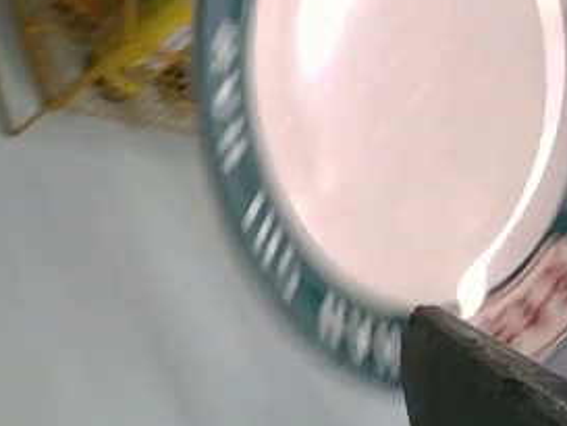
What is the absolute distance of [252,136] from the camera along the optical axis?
0.779 feet

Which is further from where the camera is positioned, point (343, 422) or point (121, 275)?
point (343, 422)

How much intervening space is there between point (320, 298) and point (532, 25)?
132 mm

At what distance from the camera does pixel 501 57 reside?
314mm

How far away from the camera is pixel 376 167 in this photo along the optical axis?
28.2 centimetres

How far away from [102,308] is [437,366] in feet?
1.497

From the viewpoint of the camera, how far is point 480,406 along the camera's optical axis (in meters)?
0.118

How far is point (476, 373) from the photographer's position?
120mm

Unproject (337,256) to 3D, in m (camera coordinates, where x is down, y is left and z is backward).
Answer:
(0.013, -0.014, -0.264)

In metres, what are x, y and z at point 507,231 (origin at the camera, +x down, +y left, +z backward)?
(0.006, -0.073, -0.311)

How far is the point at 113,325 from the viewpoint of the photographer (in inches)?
22.44

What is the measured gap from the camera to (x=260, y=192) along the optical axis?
0.785ft

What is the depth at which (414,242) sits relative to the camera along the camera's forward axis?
28.9 centimetres

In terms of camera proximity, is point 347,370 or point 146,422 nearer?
point 347,370

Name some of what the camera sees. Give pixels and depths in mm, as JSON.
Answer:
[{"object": "plate", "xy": [414, 48], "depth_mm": 292}]

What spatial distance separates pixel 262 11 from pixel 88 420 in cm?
34.1

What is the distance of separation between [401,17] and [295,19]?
4.5 cm

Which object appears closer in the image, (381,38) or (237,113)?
(237,113)
